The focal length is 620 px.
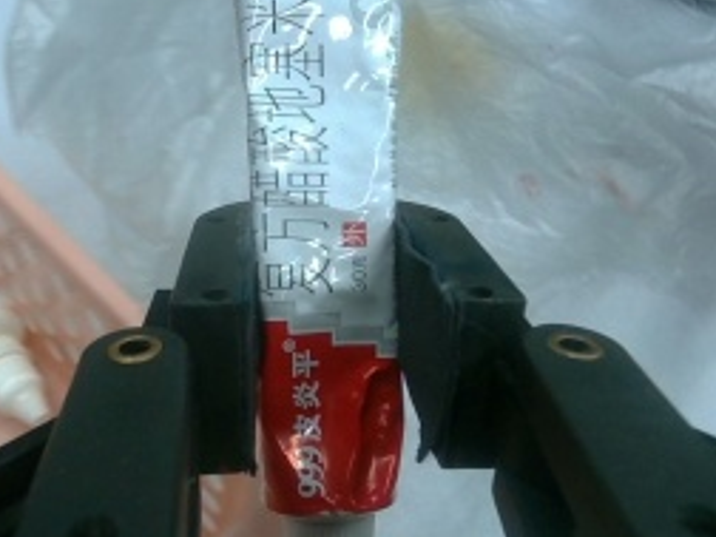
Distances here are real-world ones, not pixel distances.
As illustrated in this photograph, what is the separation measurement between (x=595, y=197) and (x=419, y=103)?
10.2cm

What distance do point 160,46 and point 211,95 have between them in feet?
0.16

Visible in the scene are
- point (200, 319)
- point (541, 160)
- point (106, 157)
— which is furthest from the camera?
point (541, 160)

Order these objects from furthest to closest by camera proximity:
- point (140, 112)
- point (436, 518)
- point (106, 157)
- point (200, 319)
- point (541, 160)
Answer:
point (541, 160) > point (140, 112) > point (106, 157) > point (436, 518) > point (200, 319)

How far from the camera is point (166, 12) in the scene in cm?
35.1

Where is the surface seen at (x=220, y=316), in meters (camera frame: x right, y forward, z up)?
(-0.018, 0.078, -0.006)

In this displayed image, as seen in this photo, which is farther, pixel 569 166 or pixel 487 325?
pixel 569 166

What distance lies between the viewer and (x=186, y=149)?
0.944 ft

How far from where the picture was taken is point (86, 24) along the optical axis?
33.1 centimetres

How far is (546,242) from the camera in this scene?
11.49 inches

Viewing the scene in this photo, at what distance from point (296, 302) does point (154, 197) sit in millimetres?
192

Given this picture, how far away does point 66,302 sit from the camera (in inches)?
6.27

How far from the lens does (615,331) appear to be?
267 millimetres

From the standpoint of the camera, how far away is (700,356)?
0.27 metres

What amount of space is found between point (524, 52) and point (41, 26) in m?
0.28

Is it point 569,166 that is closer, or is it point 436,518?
point 436,518

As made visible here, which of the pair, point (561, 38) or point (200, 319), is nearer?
point (200, 319)

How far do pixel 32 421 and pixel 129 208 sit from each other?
105 millimetres

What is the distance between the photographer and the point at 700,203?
0.33 meters

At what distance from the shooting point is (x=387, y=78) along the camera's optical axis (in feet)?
0.30

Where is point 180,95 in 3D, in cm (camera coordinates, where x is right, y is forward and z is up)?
(-9.1, 31.1, 8.8)

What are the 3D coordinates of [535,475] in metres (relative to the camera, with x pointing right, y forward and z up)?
(0.021, 0.075, -0.025)

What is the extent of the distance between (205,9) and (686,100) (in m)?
0.28
